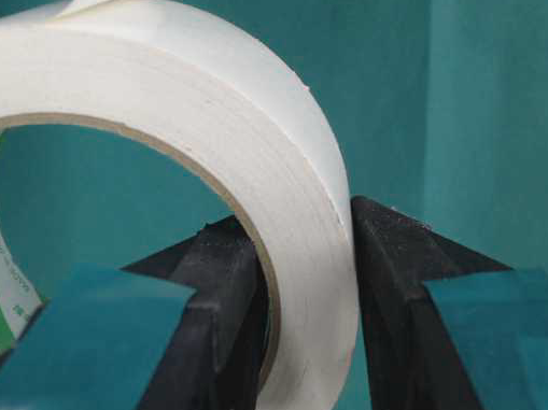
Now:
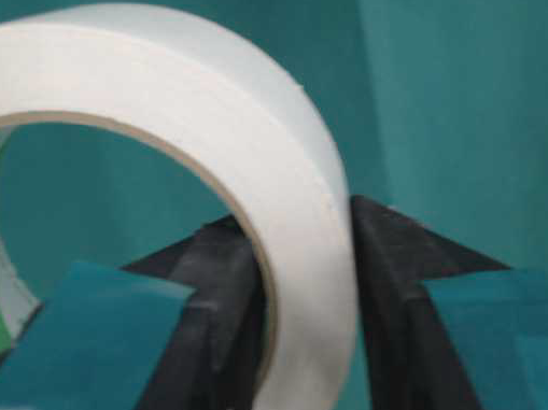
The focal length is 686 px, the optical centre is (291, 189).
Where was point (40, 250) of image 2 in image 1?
[116, 258]
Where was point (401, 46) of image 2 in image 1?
[512, 127]
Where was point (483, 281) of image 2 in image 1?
on the gripper
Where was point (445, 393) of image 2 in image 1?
on the gripper
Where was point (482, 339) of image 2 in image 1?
on the gripper
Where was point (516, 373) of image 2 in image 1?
on the gripper
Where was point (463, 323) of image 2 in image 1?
on the gripper
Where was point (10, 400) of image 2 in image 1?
on the gripper
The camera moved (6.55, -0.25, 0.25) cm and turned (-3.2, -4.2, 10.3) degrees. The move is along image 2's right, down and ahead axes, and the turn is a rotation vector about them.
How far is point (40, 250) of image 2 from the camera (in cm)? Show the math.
Match in image 1: (116, 258)
Lens distortion: small
With the camera's turn undone = (116, 258) rotated by (3.2, 4.2, -10.3) degrees = (181, 244)
Disparity in x = 181 - 40 = 141 px
Pixels from centre = 181 - 291 = -110 px
Depth = (focal length * move right - pixels from centre * move ahead) / disparity = (686 * 6.55 - (-110) * 0.25) / 141 = (4493.3 - (-27.5)) / 141 = 4520.8 / 141 = 32.1 cm
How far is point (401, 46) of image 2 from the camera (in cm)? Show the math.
Match in image 1: (512, 127)
Lens distortion: small
With the camera's turn undone = (512, 127) rotated by (3.2, 4.2, -10.3) degrees = (552, 42)
Disparity in x = 552 - 401 = 151 px
Pixels from centre = 552 - 291 = 261 px
Depth = (focal length * move right - pixels from centre * move ahead) / disparity = (686 * 6.55 - 261 * 0.25) / 151 = (4493.3 - 65.25) / 151 = 4428.05 / 151 = 29.3 cm
